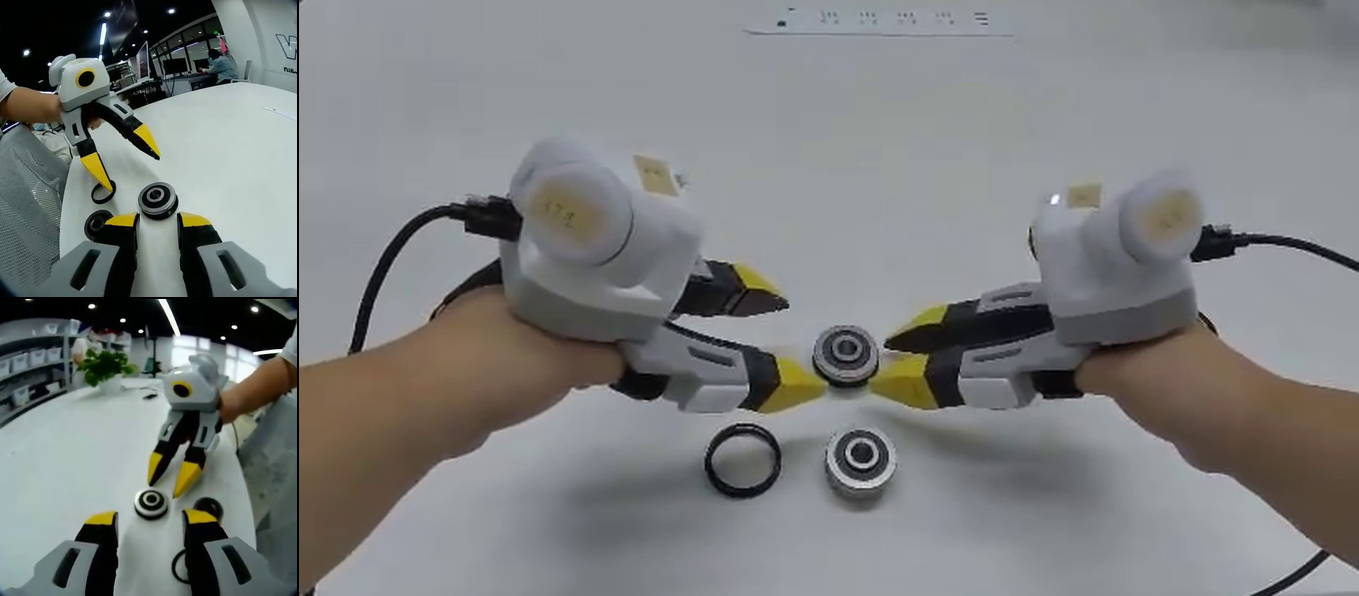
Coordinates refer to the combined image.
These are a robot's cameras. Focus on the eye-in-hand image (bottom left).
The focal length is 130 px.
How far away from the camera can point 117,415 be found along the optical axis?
0.428 meters

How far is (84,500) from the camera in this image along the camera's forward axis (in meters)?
0.161

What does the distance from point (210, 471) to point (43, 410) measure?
2.850ft

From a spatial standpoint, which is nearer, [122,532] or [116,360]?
[122,532]

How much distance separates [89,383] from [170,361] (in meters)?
4.542

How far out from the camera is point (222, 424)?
0.167 meters

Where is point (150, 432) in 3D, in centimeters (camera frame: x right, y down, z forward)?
(0.4, -3.8, 33.0)

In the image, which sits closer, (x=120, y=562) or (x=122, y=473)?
(x=120, y=562)

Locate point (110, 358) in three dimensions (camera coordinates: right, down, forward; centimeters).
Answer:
(-21.1, -49.3, 57.9)

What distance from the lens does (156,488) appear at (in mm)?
186

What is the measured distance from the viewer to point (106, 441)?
0.294 metres

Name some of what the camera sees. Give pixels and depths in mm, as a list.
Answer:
- potted plant [105,364]: 591 mm

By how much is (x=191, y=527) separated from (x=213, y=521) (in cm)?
1.7

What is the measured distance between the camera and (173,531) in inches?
5.12

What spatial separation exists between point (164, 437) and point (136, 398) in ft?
1.636

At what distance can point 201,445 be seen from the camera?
0.519 feet

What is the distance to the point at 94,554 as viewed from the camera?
4.8cm

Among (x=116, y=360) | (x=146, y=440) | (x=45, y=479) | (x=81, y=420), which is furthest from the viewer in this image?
(x=116, y=360)
